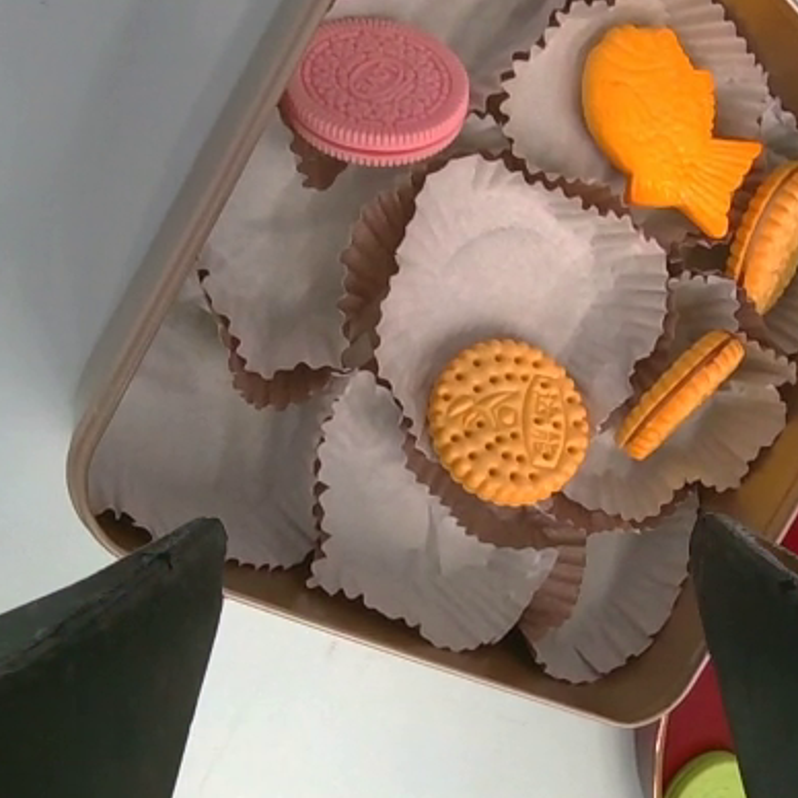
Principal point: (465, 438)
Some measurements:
Prompt: What are the coordinates, in m, of the pink cookie in a camera-centered frame with axes x right, y down, z forward?
Response: (-0.020, -0.080, 0.185)

Prompt: In the camera's frame, with x right, y down, z forward, what is the (x, y, z) position of the pale paper cup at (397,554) in m?
Response: (-0.019, 0.033, 0.232)

Prompt: Identify the round orange biscuit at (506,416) and give its position relative to the camera as x, y, z in m, using the axes x right, y down, z forward.
Response: (0.012, -0.006, 0.228)

